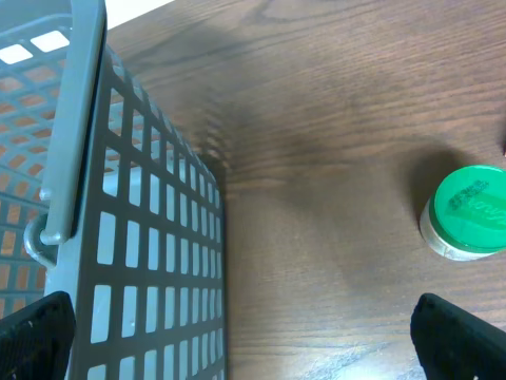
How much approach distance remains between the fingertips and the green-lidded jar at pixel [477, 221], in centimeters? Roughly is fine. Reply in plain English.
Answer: Ignoring sideways offset, the green-lidded jar at pixel [477, 221] is ahead of the fingertips along the gripper's pointing direction by 14cm.
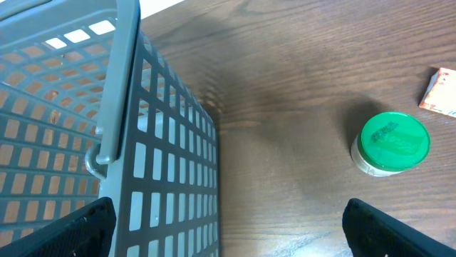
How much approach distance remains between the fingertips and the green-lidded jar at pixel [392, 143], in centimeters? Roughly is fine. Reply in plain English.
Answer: Ignoring sideways offset, the green-lidded jar at pixel [392, 143] is ahead of the fingertips along the gripper's pointing direction by 15cm.
